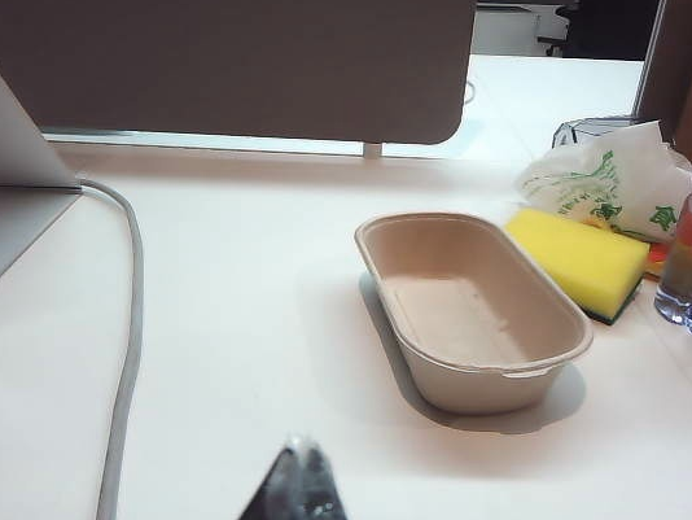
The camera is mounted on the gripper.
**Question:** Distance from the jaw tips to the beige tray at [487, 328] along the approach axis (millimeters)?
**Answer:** 248 mm

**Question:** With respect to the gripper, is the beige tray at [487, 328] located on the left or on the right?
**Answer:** right

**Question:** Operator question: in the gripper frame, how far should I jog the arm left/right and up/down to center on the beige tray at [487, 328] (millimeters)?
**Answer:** right by 96 mm / down by 186 mm

